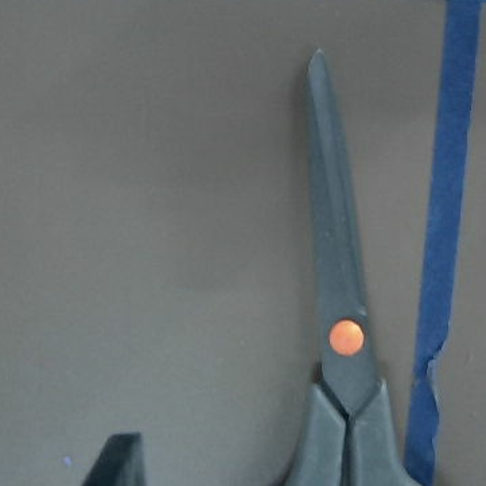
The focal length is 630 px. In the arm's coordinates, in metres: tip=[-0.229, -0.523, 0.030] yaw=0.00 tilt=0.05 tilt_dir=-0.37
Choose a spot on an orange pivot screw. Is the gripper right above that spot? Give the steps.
Orange pivot screw: at (345, 335)
Going straight down, the gripper lands at: (321, 406)
Offset right in the picture ≈ 0.008 m
Offset up in the picture ≈ 0.021 m
Picture right, in the arm's axes = (cos(yaw), sin(yaw)) = (cos(0.00), sin(0.00)) = (1.000, 0.000)
Picture up, in the arm's axes = (-sin(yaw), cos(yaw)) = (0.000, 1.000)
Move = offset right * picture right + offset up * picture up = 0.008 * (1.000, 0.000) + 0.021 * (0.000, 1.000) = (0.008, 0.021) m
Target = tip + move = (-0.229, -0.523) + (0.008, 0.021) = (-0.221, -0.502) m
Distance to move = sqrt(0.008^2 + 0.021^2) = 0.022 m
Lined up (within 0.02 m)? 0.022 >= 0.02, so no
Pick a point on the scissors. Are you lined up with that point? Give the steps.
Scissors: at (349, 483)
Going straight down, the gripper lands at: (321, 406)
Offset right in the picture ≈ 0.009 m
Offset up in the picture ≈ -0.026 m
Picture right, in the arm's axes = (cos(yaw), sin(yaw)) = (cos(0.00), sin(0.00)) = (1.000, 0.000)
Picture up, in the arm's axes = (-sin(yaw), cos(yaw)) = (0.000, 1.000)
Move = offset right * picture right + offset up * picture up = 0.009 * (1.000, 0.000) + (-0.026) * (0.000, 1.000) = (0.009, -0.026) m
Target = tip + move = (-0.229, -0.523) + (0.009, -0.026) = (-0.220, -0.549) m
Distance to move = sqrt(0.009^2 + (-0.026)^2) = 0.028 m
Lined up (within 0.02 m)? 0.028 >= 0.02, so no
